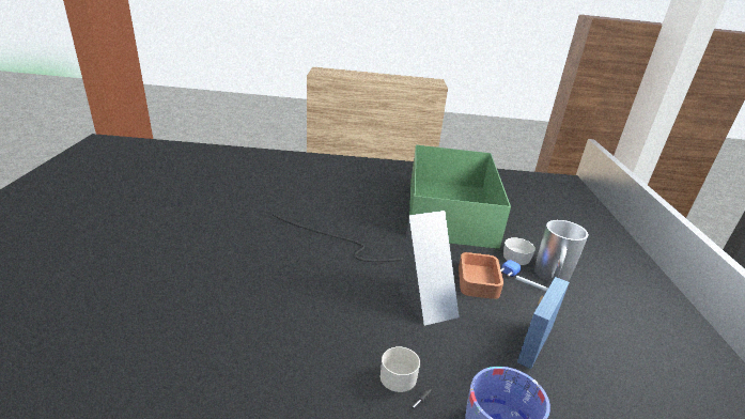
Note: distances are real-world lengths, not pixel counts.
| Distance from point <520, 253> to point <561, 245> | 0.102 m |
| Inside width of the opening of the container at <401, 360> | 0.055 m |
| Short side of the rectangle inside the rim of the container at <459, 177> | 0.207 m |
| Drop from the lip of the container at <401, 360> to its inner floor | 0.034 m |
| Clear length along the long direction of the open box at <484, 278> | 0.098 m |
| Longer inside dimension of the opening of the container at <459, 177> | 0.328 m |
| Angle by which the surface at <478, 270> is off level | 2° |
